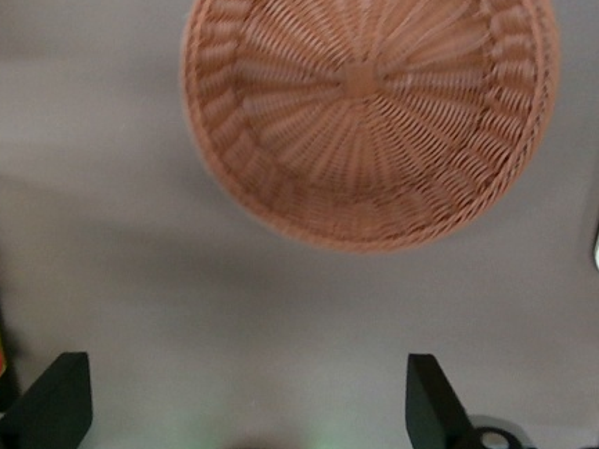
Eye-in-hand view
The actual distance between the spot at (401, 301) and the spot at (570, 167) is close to two hundred nine millimetres.
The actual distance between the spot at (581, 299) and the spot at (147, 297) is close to four hundred fifty-six millimetres.
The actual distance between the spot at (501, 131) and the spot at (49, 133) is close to four hundred twenty millimetres.
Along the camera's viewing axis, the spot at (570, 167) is four hundred eighty-six millimetres out.
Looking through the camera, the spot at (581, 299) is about five hundred forty-eight millimetres away.
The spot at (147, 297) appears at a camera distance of five hundred ninety-eight millimetres.
